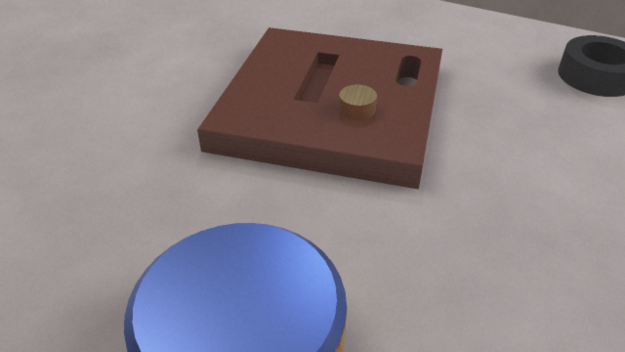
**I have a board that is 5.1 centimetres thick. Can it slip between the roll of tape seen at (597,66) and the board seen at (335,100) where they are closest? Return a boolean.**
true

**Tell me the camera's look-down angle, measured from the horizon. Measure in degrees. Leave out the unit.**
42

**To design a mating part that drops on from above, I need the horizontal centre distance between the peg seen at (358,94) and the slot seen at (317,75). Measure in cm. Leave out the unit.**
4.5

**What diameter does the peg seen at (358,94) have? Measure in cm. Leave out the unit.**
2.2

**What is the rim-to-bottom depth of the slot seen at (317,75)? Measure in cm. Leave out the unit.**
0.9

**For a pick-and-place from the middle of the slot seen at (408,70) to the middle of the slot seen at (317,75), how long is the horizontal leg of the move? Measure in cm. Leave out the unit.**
6.2

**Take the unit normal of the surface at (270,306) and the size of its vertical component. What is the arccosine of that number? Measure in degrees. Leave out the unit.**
0

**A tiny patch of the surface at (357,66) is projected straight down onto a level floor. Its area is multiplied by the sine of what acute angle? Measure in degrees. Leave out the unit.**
90

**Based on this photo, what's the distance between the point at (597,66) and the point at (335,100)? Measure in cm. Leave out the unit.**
18.2

